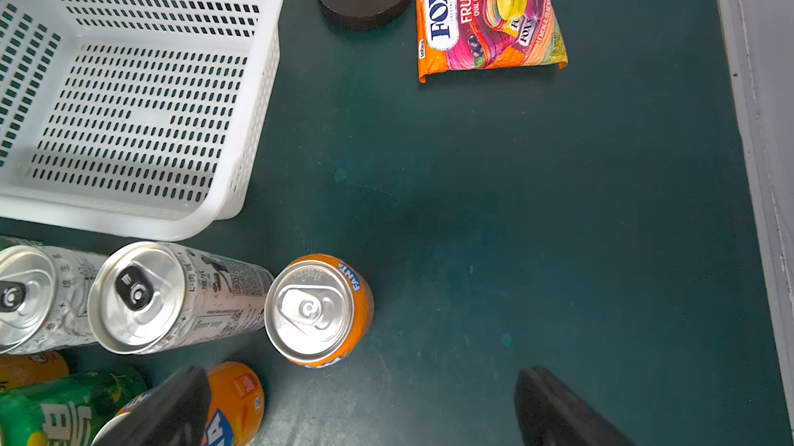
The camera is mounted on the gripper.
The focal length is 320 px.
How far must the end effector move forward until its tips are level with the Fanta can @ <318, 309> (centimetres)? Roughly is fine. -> 9
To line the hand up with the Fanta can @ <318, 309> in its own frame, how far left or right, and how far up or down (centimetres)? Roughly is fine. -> 2 to the left, 6 down
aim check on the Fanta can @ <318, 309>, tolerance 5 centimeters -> no
